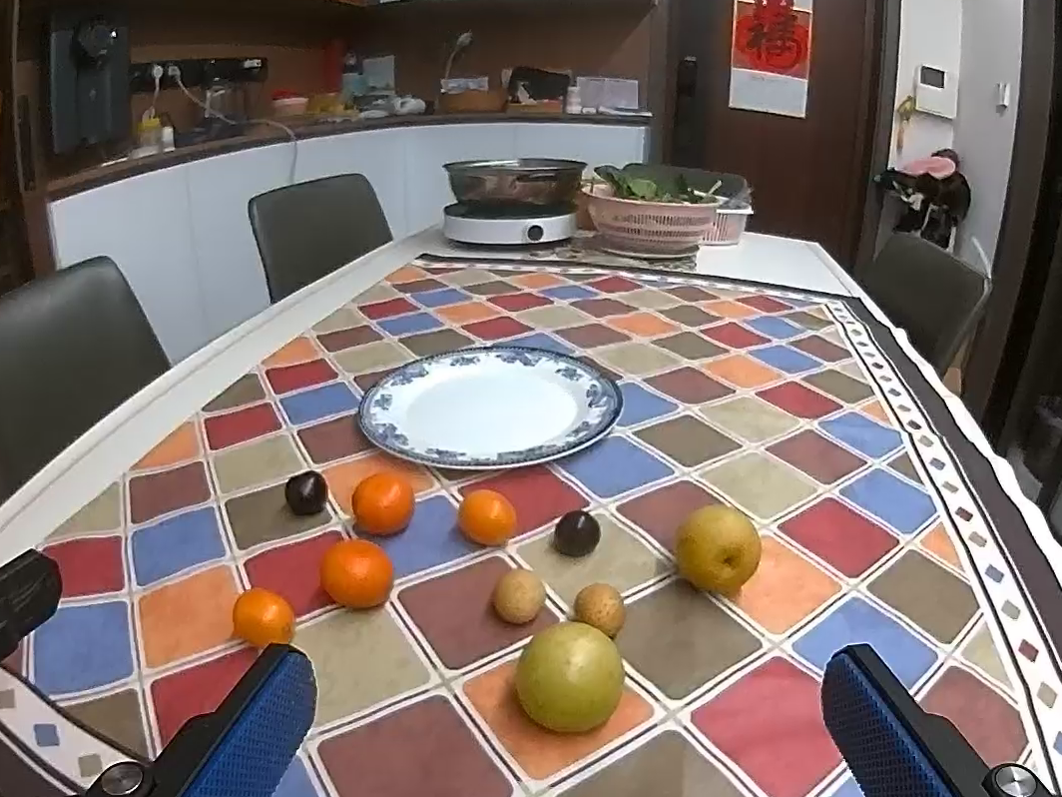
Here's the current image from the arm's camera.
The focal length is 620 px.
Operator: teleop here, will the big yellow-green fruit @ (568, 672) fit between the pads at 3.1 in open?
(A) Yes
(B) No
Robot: A
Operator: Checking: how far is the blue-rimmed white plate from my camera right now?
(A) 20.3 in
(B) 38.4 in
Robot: A
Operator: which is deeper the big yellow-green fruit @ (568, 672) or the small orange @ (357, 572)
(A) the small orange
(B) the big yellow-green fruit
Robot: A
